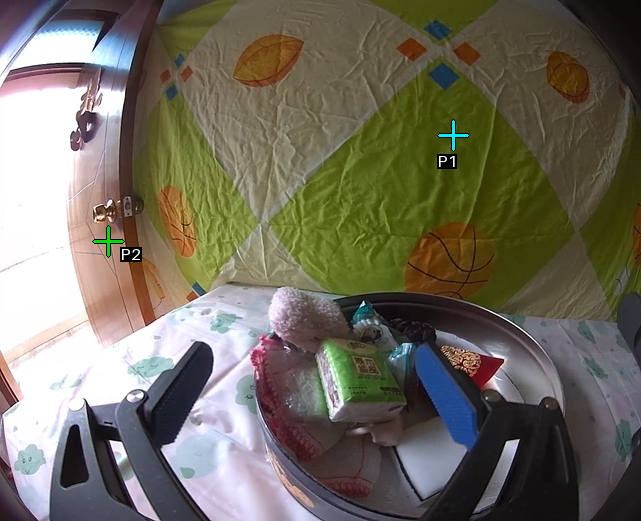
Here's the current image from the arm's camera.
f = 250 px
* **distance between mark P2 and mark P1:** 86.9 cm.
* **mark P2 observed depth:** 54.6 cm.
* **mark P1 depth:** 26.2 cm.
